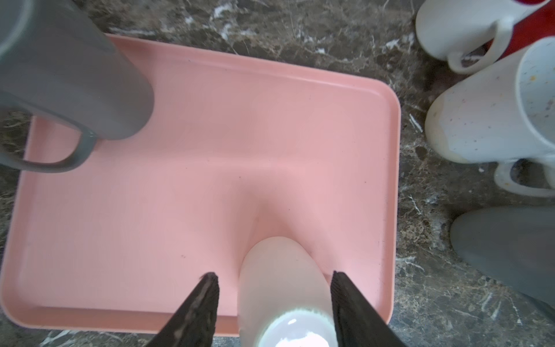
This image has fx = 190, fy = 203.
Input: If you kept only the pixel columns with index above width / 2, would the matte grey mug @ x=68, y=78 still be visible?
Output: no
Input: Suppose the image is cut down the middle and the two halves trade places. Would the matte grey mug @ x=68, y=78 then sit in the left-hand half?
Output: no
